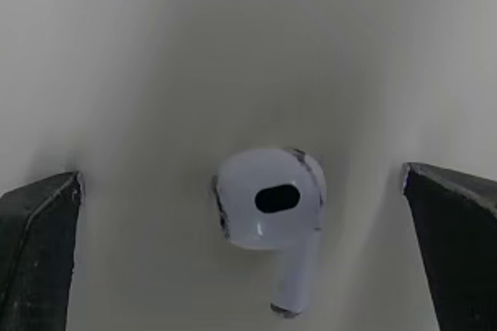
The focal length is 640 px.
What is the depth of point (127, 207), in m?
0.104
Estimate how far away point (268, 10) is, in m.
0.096
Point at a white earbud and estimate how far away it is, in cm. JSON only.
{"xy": [271, 215], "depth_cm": 9.9}
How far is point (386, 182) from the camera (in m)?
0.108
